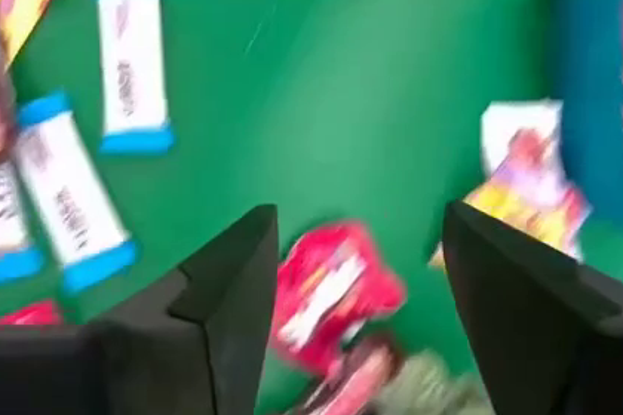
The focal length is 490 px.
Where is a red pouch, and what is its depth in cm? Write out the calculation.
Pixel: (340, 291)
Edge pixels: (275, 347), (374, 247)
Size in the image = sqrt((374 - 275)**2 + (347 - 247)**2) = 141 px
Actual size ~ 7.5 cm
Distance = focal length * actual size / size in the image = 490 * 7.5 / 141 = 26.1 cm
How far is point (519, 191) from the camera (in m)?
0.258
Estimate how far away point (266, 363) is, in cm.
26.2
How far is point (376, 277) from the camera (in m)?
0.268
